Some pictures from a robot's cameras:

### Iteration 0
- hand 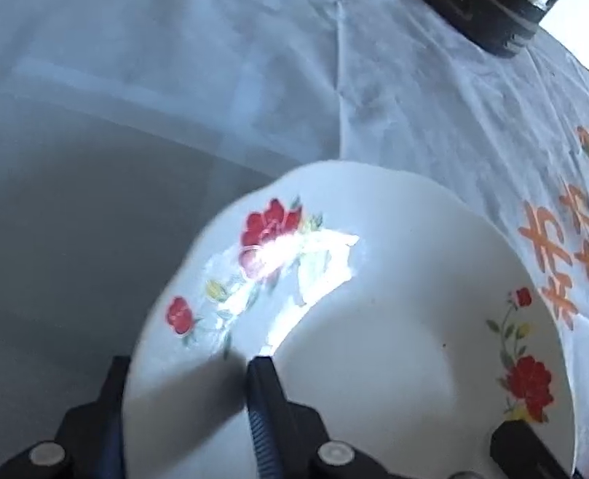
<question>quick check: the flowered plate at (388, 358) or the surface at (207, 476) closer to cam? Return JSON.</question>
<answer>{"result": "surface at (207, 476)"}</answer>
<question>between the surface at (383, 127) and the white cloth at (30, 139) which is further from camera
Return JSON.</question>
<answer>{"result": "surface at (383, 127)"}</answer>
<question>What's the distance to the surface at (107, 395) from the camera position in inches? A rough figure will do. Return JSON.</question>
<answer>{"result_in": 4}</answer>
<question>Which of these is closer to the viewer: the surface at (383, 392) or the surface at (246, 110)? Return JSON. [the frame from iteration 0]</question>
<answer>{"result": "surface at (383, 392)"}</answer>

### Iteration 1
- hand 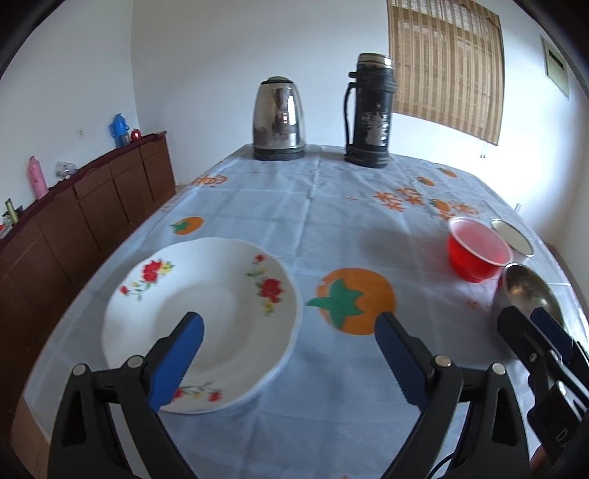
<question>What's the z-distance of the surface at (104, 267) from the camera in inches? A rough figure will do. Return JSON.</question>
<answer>{"result_in": 10}</answer>
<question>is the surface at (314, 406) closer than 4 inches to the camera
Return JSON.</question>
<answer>{"result": false}</answer>
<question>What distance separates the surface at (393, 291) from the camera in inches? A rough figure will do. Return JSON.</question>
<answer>{"result_in": 9}</answer>
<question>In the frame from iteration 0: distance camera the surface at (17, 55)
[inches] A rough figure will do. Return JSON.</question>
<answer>{"result_in": 6}</answer>

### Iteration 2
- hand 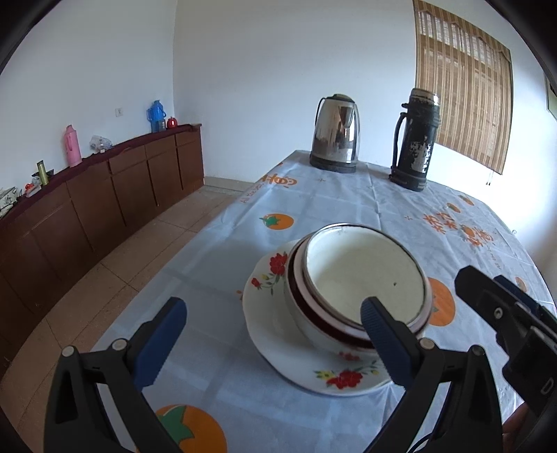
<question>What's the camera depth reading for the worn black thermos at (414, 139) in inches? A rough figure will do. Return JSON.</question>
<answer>{"result_in": 19}</answer>
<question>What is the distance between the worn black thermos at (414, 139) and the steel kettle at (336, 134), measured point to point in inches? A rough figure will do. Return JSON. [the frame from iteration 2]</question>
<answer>{"result_in": 10}</answer>
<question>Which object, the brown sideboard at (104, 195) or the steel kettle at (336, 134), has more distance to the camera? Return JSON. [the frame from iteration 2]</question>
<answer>{"result": "brown sideboard"}</answer>
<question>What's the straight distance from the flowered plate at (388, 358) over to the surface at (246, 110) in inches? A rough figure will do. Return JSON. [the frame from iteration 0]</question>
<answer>{"result_in": 5}</answer>
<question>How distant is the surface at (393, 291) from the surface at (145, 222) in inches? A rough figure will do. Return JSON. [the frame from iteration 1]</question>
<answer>{"result_in": 16}</answer>
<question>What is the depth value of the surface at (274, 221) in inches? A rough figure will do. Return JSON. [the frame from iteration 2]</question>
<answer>{"result_in": 14}</answer>
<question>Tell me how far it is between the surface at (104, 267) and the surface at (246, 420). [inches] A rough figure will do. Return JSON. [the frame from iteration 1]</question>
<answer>{"result_in": 12}</answer>
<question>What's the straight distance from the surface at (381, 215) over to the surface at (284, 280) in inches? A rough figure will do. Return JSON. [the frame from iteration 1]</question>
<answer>{"result_in": 10}</answer>
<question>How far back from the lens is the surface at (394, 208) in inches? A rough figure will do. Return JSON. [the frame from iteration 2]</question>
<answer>{"result_in": 17}</answer>
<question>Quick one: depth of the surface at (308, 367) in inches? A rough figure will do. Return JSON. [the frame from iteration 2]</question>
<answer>{"result_in": 5}</answer>
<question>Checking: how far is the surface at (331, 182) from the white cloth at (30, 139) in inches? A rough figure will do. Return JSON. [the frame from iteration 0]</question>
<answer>{"result_in": 4}</answer>
